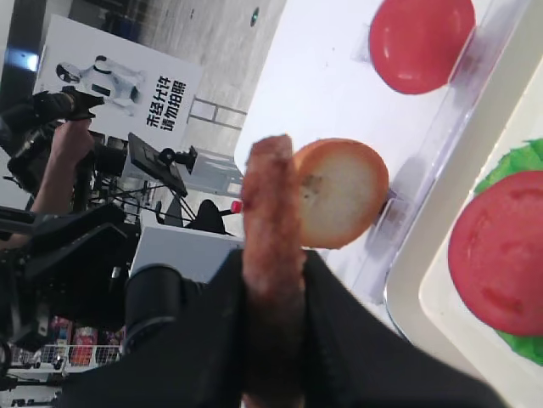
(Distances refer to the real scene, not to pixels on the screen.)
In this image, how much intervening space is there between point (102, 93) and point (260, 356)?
128.80 inches

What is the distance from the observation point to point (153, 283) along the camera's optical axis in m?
0.419

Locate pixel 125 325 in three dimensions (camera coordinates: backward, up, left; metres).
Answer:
(-0.389, -0.125, 0.138)

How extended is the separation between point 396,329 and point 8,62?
507.7 centimetres

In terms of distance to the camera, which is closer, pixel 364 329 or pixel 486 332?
pixel 364 329

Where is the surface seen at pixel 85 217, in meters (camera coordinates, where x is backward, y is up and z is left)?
(-0.370, -0.023, 0.167)

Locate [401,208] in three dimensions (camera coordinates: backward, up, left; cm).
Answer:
(-33.7, -1.4, -10.4)

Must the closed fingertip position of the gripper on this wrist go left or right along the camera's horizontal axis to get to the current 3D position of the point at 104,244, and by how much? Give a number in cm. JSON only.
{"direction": "left", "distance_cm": 14.4}

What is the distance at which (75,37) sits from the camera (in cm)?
293.7

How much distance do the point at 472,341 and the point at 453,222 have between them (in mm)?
78

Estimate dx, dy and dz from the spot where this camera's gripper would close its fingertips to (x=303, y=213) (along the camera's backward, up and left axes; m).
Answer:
(-0.196, 0.008, -0.023)

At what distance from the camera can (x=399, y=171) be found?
1.153ft

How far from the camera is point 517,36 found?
0.849 ft

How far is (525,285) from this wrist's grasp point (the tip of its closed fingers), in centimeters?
14.8

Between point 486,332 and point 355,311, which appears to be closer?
point 355,311

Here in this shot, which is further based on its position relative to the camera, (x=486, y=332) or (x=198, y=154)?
(x=198, y=154)

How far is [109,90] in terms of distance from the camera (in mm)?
3038

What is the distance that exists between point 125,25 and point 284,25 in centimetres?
582.6

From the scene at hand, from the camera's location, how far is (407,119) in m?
0.361

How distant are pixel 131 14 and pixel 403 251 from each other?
20.801ft

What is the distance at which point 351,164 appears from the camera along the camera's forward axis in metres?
0.324

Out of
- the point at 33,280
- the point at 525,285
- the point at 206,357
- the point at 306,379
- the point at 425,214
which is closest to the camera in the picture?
the point at 206,357

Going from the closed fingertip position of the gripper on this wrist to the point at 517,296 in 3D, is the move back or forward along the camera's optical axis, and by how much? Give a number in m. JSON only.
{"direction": "forward", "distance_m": 0.083}

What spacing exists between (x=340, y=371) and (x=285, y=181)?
1.83 inches

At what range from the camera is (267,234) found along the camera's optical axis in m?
0.091

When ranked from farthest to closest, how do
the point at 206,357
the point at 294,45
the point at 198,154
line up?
the point at 198,154 > the point at 294,45 > the point at 206,357

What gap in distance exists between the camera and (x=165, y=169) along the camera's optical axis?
1238mm
